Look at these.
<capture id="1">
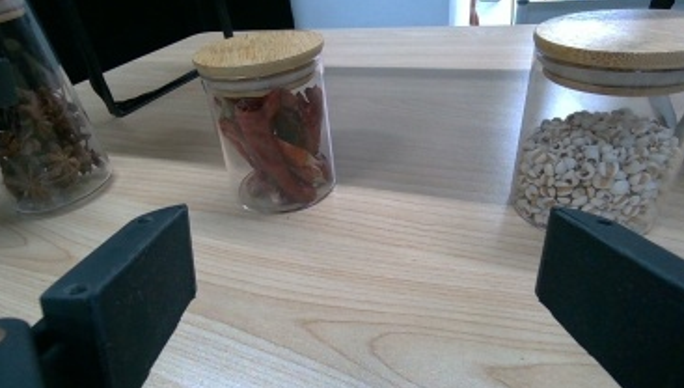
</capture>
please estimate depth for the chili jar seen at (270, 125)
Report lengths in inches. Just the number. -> 8.9
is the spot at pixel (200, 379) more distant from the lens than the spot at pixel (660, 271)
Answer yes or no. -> Yes
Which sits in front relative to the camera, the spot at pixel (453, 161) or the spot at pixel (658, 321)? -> spot at pixel (658, 321)
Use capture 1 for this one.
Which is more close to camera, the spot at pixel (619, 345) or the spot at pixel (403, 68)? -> spot at pixel (619, 345)
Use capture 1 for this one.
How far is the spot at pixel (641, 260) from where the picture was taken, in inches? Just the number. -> 2.8
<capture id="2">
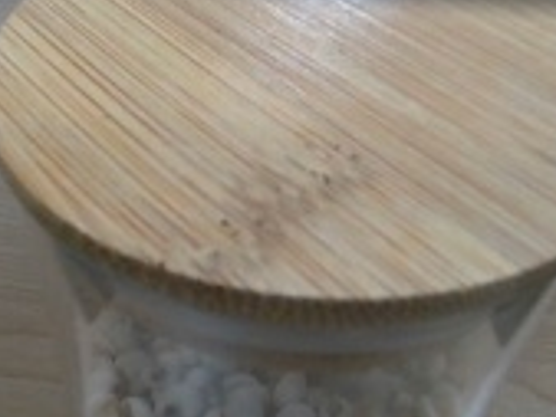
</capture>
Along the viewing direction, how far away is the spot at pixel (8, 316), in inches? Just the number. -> 8.0
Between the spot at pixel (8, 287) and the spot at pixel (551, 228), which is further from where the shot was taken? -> spot at pixel (8, 287)
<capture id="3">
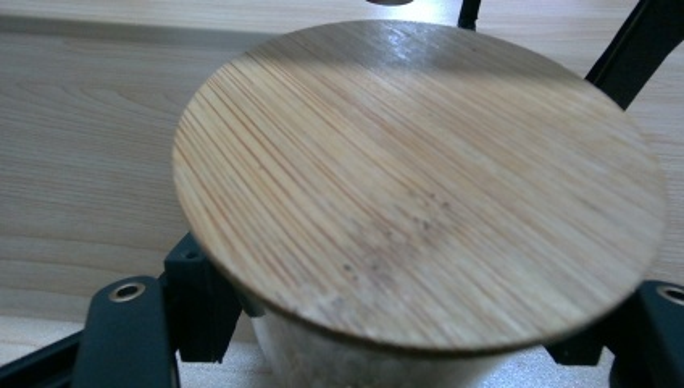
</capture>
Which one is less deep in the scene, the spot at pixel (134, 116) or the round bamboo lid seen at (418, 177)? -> round bamboo lid seen at (418, 177)
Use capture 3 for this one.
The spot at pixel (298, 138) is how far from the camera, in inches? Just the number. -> 2.8
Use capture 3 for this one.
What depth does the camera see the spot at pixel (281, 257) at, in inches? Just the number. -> 2.1
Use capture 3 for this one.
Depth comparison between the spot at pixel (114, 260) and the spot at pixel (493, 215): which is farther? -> spot at pixel (114, 260)
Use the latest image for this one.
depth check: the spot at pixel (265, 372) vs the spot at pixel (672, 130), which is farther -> spot at pixel (672, 130)
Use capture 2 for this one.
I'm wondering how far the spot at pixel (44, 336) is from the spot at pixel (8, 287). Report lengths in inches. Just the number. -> 0.9
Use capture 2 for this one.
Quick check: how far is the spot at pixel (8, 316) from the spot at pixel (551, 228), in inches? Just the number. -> 6.5
